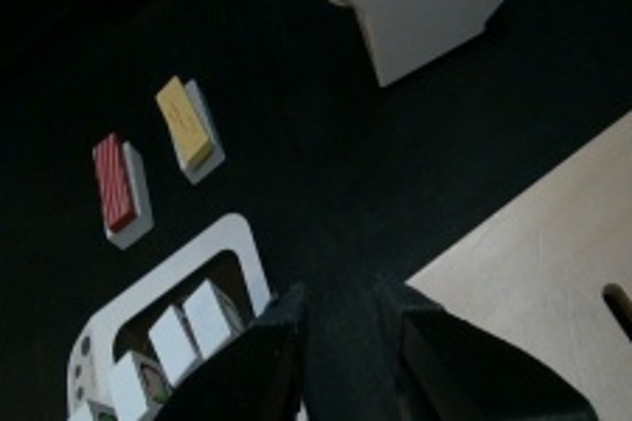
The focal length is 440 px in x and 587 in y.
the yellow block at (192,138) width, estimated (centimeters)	2.9
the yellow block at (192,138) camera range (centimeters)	39.1
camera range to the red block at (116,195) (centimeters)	40.1
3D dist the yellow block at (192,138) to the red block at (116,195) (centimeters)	8.2
